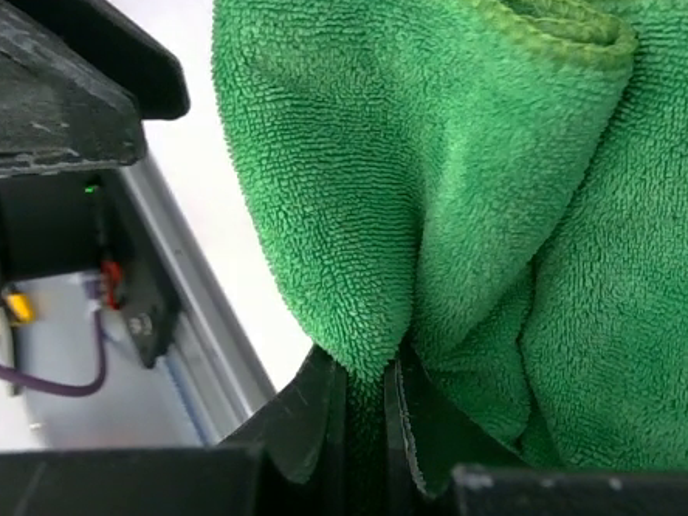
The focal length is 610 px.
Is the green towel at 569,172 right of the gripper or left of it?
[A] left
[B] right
B
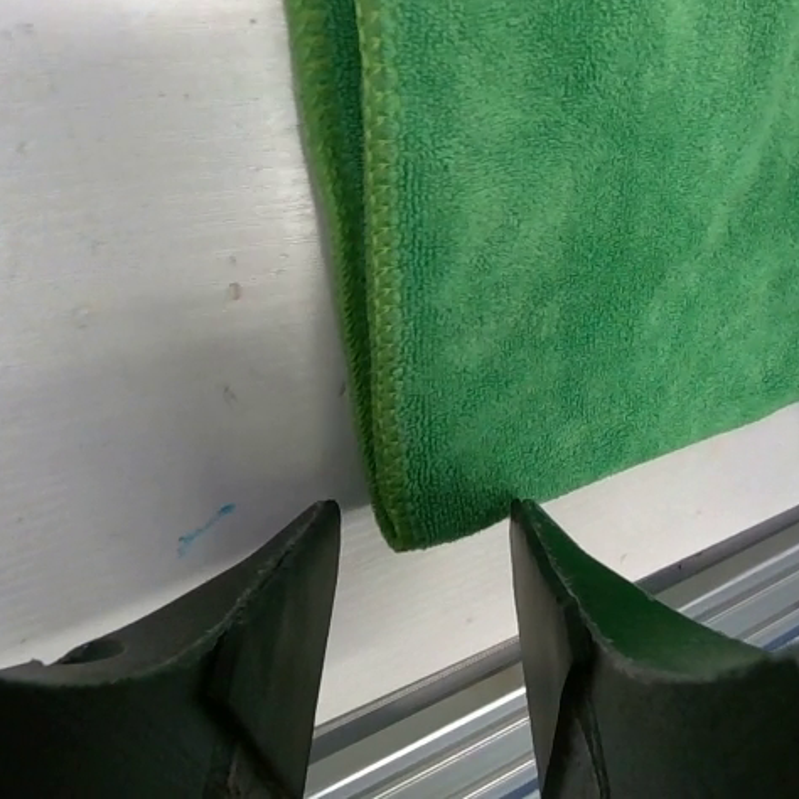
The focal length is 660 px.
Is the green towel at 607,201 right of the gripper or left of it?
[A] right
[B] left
A
